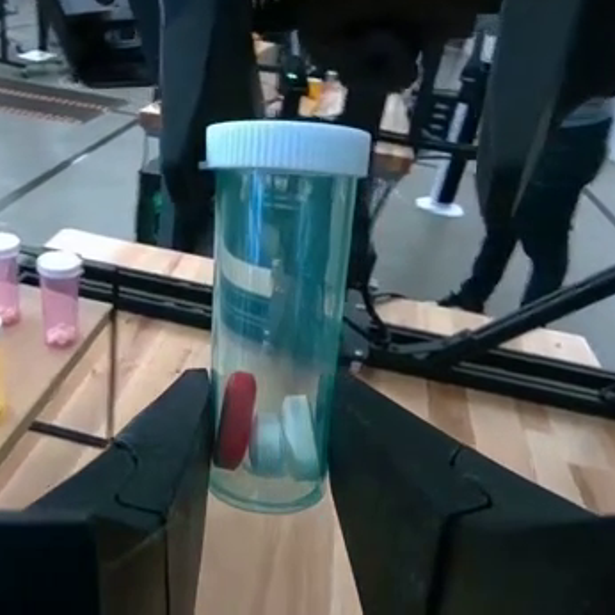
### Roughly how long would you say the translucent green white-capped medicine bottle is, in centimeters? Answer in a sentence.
The object referred to as the translucent green white-capped medicine bottle is roughly 6.2 centimeters long.

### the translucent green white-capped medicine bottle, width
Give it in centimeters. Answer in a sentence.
A grasp on the translucent green white-capped medicine bottle requires a jaw opening of about 2.2 centimeters.

